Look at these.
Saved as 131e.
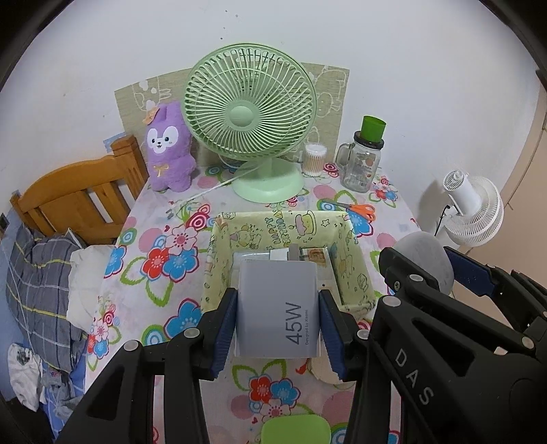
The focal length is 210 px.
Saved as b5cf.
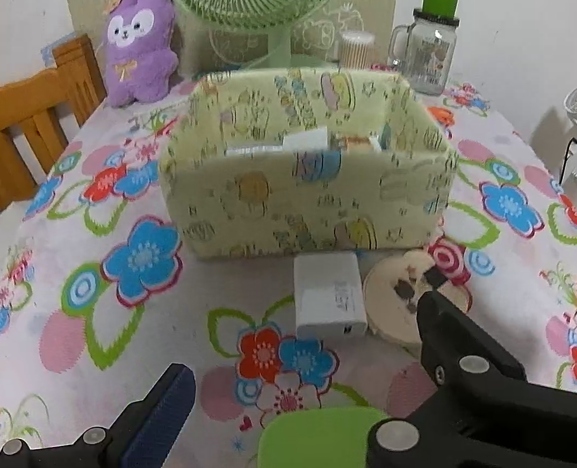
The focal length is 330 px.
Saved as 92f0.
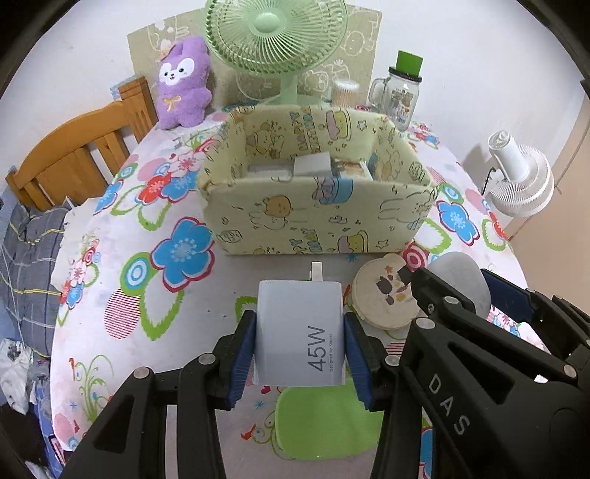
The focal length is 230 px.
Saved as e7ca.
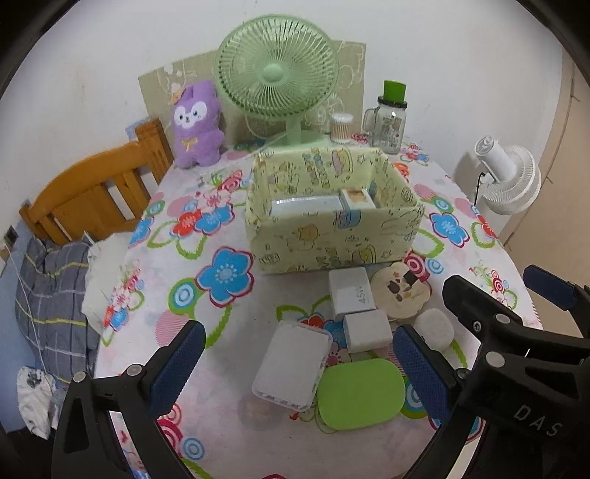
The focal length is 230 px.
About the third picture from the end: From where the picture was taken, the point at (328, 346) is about 9 inches away.
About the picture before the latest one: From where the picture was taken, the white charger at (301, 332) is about 4 inches away.
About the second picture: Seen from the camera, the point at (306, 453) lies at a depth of 6 inches.
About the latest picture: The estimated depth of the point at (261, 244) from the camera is 9 inches.
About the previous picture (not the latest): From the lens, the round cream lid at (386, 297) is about 8 inches away.
